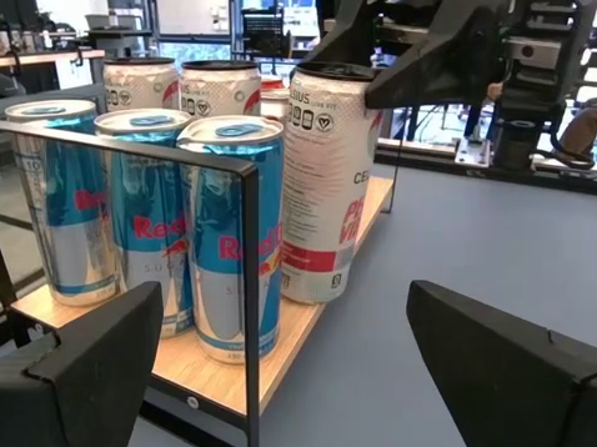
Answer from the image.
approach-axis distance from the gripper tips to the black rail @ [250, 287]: 5.4 centimetres
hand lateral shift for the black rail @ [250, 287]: left: 0.9 centimetres
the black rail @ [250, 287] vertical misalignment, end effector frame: down: 2.5 centimetres
